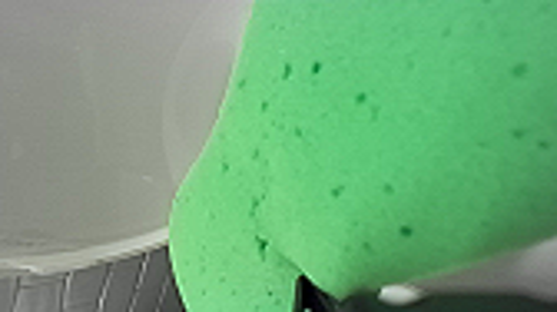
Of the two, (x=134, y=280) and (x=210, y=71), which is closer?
(x=210, y=71)

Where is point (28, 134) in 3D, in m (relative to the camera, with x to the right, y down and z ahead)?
(-0.206, -0.021, 0.244)

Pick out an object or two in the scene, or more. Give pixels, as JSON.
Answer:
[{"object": "sponge", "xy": [399, 141]}]

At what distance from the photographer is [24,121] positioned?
24.1 centimetres

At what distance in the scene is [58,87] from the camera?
24.8 centimetres

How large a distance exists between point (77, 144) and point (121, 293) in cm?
53.8

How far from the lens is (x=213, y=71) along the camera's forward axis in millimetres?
321

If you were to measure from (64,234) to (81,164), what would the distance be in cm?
7.0

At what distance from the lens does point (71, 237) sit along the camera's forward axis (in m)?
0.281

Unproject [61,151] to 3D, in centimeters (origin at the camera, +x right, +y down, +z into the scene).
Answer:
(-19.0, -0.7, 26.1)

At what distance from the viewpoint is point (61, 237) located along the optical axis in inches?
10.84

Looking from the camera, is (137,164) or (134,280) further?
(134,280)

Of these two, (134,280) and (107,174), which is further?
(134,280)

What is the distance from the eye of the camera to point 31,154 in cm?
24.9

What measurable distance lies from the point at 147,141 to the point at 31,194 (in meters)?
0.108

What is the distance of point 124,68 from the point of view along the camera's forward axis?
10.70 inches

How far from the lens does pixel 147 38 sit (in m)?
0.276

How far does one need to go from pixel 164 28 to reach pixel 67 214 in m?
0.202
